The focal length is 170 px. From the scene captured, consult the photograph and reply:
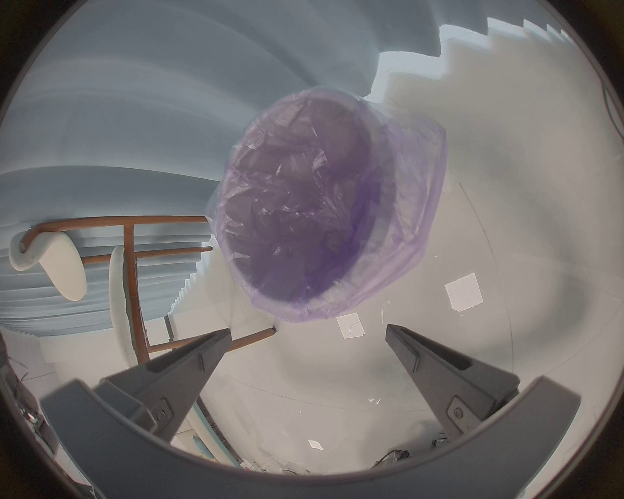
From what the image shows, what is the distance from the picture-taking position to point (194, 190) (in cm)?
40.1

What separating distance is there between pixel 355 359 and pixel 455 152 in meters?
0.51

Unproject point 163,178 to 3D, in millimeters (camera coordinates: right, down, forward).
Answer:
(-384, -182, 327)

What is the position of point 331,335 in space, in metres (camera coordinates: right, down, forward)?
(0.050, 0.225, 0.408)

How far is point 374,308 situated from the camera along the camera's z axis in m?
0.34

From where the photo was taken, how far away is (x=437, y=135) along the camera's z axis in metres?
0.24

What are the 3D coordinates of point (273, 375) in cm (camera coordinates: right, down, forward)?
(-15.5, 50.6, 57.1)

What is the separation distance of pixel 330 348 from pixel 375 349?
4.97 inches

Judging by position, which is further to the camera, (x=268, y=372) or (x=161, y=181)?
(x=268, y=372)

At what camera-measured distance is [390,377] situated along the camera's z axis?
12.41 inches

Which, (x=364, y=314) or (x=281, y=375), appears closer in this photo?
(x=364, y=314)

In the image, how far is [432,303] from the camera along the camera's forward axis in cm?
27.1

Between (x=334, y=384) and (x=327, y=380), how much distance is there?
0.02 m

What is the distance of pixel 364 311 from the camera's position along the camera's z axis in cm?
35.6

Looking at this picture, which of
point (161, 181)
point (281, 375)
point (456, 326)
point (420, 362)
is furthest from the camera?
point (281, 375)

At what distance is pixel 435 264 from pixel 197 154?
0.54 meters

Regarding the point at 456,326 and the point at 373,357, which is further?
the point at 373,357

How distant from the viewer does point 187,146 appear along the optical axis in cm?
27.6

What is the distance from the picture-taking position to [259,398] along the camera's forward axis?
668 mm

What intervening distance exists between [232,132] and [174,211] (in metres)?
0.25

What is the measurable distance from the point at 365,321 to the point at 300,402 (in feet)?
1.51

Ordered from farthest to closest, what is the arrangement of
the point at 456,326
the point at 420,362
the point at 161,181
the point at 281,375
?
the point at 281,375 → the point at 161,181 → the point at 456,326 → the point at 420,362

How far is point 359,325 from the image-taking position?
1.192ft
